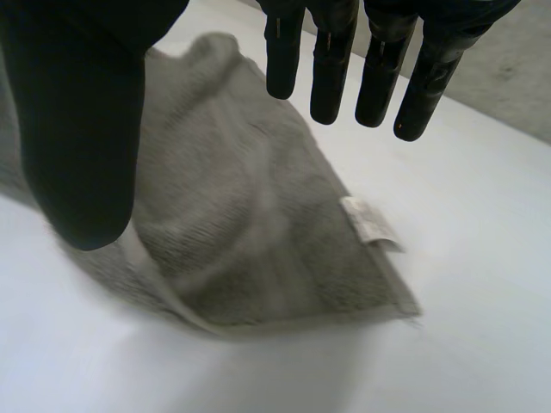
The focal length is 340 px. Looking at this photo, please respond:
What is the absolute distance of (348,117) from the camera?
16.56 inches

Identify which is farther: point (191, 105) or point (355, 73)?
point (355, 73)

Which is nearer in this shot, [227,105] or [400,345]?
[400,345]

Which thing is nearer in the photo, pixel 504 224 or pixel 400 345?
pixel 400 345

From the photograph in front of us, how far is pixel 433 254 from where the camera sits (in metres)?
0.261

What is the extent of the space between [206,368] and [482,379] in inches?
6.06

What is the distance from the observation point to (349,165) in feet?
1.075

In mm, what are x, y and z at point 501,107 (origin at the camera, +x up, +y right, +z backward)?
(168, 401, -589)

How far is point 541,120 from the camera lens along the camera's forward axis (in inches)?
22.00

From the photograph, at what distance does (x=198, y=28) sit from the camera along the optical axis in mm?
574

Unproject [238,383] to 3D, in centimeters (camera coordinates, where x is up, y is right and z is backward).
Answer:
(-8.3, -1.5, -15.5)

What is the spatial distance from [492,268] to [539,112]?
448 millimetres

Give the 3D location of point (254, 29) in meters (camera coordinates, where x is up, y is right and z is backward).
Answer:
(0.342, -0.036, -0.664)

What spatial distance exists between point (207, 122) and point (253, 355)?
21.7 centimetres

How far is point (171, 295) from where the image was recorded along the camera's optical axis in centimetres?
17.7

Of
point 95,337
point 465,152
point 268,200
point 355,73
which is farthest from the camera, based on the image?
point 355,73

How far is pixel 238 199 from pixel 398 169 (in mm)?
187

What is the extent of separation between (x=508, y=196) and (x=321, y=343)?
31.1cm

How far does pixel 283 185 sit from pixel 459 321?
15.4cm

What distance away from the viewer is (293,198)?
0.264 meters

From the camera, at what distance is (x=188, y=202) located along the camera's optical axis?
233 mm

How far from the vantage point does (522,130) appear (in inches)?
22.79

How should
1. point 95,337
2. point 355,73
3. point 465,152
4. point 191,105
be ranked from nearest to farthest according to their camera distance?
point 95,337, point 191,105, point 465,152, point 355,73
